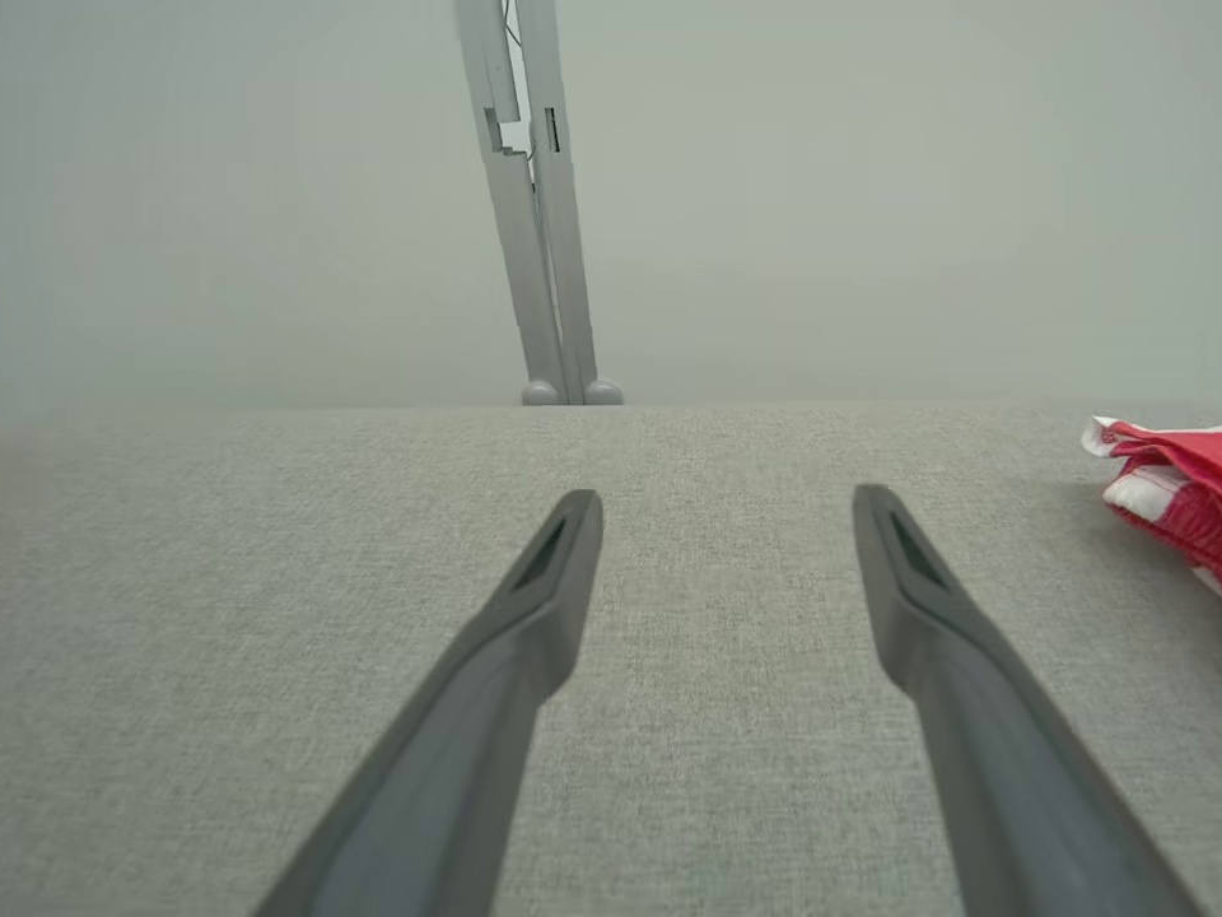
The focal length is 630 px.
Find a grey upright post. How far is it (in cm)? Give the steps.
Location: (522, 215)
Opposite edges: (494, 209), (575, 195)
Size in pixels = √((575 − 494)² + (209 − 195)²) = 82 px
Actual size ≈ 8.0 cm
Depth = focal length × actual size ÷ size in pixels = 630 × 8.0 ÷ 82 = 61.5 cm
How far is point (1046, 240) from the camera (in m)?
0.603
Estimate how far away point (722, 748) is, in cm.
18.7
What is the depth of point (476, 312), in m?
0.650
